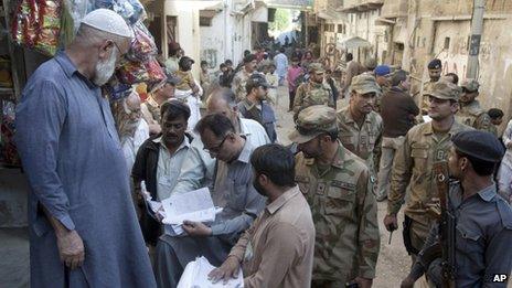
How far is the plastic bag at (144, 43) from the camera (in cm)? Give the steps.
Opposite edges: (140, 21), (140, 61)
Actual span ≈ 26.2 cm
Span in pixels = 61 − 21 = 40 px
Focal length ≈ 450 px
Distance = focal length × actual span / span in pixels = 450 × 26.2 / 40 = 294.8 cm
